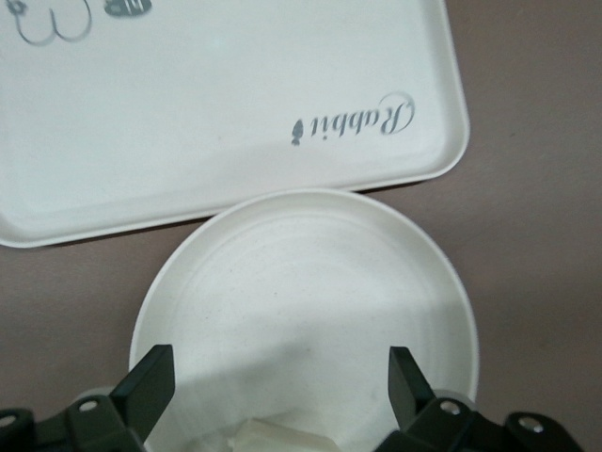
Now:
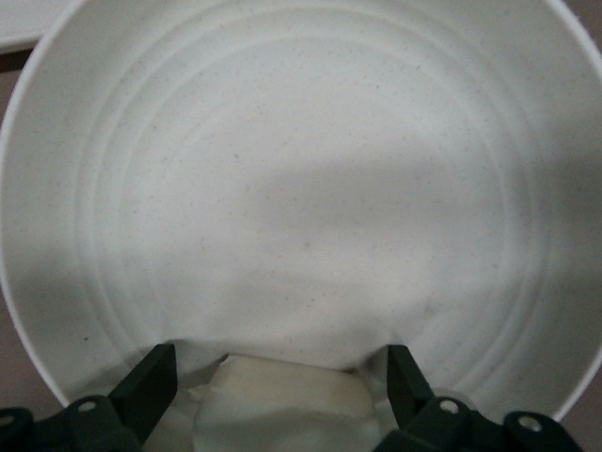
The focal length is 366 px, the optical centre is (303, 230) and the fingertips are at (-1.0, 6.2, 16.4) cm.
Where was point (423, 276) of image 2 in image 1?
[372, 375]
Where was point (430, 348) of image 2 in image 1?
[372, 424]
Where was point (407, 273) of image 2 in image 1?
[363, 372]
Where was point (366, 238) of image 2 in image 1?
[342, 349]
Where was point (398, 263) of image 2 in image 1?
[359, 365]
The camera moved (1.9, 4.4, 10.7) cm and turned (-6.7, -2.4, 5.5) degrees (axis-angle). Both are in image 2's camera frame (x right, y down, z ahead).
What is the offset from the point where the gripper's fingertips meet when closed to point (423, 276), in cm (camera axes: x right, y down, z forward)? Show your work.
Match in image 1: (372, 375)
Lens distortion: small
With the camera's turn undone = (372, 375) rotated by (6.7, 2.4, -5.5) degrees = (396, 321)
Shift in y = 321 - 276 = 45 px
Pixels from centre = 321 - 230 = 91 px
Depth = (focal length * move down - pixels from centre * move ahead) / shift = (366 * 4.4 - 91 * 10.7) / 45 = (1610.4 - 973.7) / 45 = 636.7 / 45 = 14.1 cm
Right of the camera = (x - centre x) * depth / focal length = (423 - 303) * 14.1 / 366 = 4.6 cm
Down from the camera = (y - centre y) * depth / focal length = (276 - 230) * 14.1 / 366 = 1.8 cm
Offset = (right, down, depth) - fingertips = (4.6, 1.8, 14.1) - (-1.0, 6.2, 16.4) = (5.6, -4.4, -2.3) cm
Between the fingers? no
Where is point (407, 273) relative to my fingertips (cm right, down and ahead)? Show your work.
Match in image 1: (363, 372)
Lens distortion: small
With the camera's turn undone = (363, 372) rotated by (6.7, 2.4, -5.5) degrees = (387, 319)
Shift in y = 319 - 273 = 46 px
Pixels from centre = 319 - 230 = 89 px
Depth = (focal length * move down - pixels from centre * move ahead) / shift = (366 * 4.4 - 89 * 10.7) / 46 = (1610.4 - 952.3) / 46 = 658.1 / 46 = 14.3 cm
Right of the camera = (x - centre x) * depth / focal length = (407 - 303) * 14.3 / 366 = 4.1 cm
Down from the camera = (y - centre y) * depth / focal length = (273 - 230) * 14.3 / 366 = 1.7 cm
Offset = (right, down, depth) - fingertips = (4.1, 1.7, 14.3) - (-1.0, 6.2, 16.4) = (5.1, -4.5, -2.1) cm
Between the fingers? no
